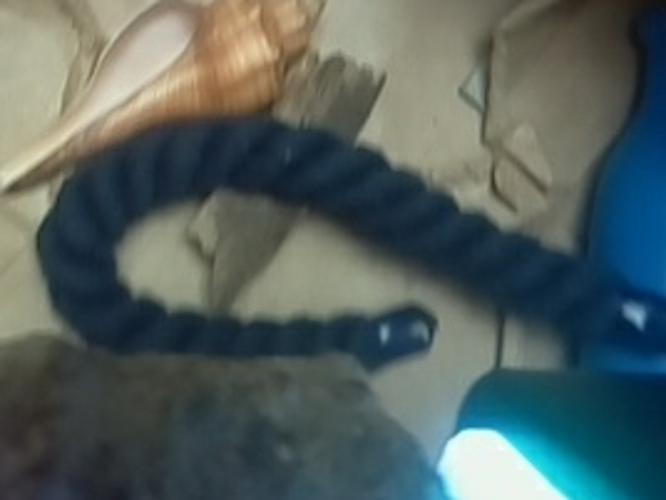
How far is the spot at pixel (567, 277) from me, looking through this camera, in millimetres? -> The spot at pixel (567, 277) sits about 192 mm away.
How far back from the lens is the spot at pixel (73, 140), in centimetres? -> About 18.3 cm from the camera.
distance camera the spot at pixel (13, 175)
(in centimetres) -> 18.6 cm from the camera.
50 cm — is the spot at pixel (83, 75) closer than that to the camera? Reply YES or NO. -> YES
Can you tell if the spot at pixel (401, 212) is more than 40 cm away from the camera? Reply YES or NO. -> NO
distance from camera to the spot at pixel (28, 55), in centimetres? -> Around 18.9 cm.
